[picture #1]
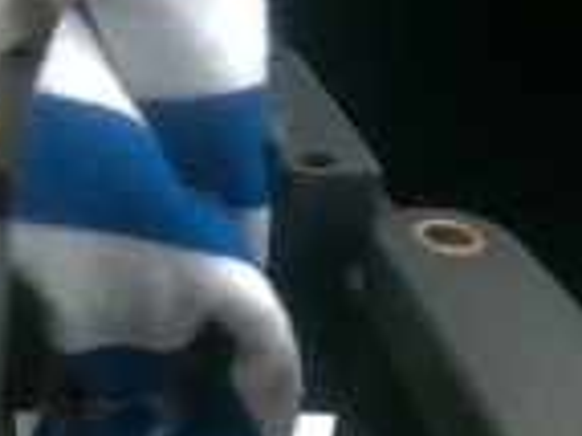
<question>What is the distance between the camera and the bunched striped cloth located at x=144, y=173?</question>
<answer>3.1 in</answer>
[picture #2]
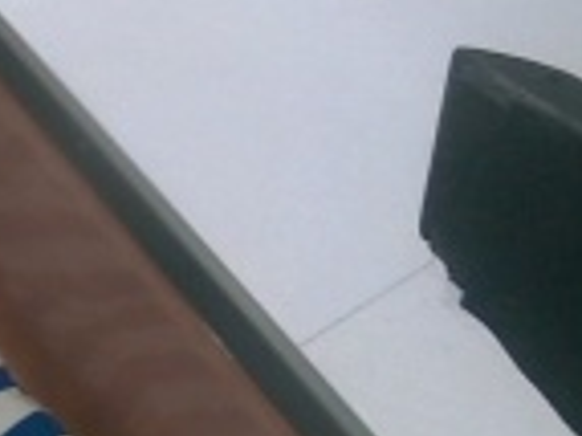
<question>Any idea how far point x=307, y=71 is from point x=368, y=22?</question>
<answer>2.1 in</answer>
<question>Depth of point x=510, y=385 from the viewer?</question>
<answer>11.8 in</answer>
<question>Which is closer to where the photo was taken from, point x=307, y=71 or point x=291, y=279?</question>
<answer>point x=291, y=279</answer>
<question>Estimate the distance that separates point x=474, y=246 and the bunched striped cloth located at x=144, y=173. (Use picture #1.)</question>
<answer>1.2 in</answer>
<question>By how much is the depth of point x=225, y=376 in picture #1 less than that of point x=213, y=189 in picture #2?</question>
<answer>8.6 in</answer>
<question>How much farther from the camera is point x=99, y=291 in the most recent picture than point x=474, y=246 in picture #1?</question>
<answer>4.3 in</answer>
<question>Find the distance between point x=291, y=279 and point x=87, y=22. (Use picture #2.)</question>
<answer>5.1 in</answer>
